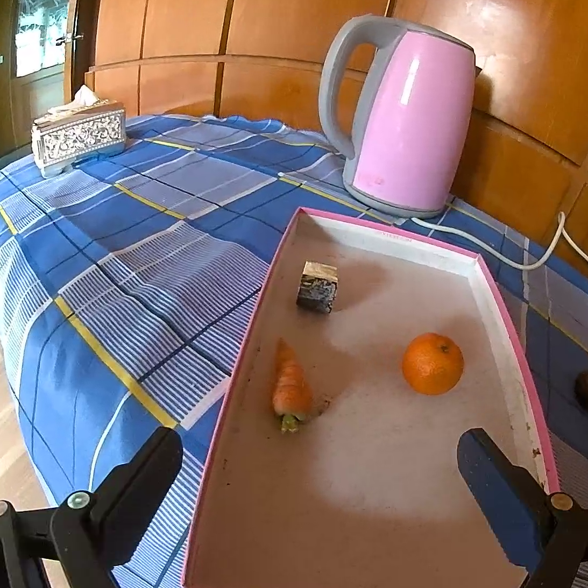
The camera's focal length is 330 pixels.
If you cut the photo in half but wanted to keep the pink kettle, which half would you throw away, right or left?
left
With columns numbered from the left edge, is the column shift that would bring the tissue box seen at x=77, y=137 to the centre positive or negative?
positive
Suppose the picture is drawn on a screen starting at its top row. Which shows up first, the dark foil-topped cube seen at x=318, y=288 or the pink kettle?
the pink kettle
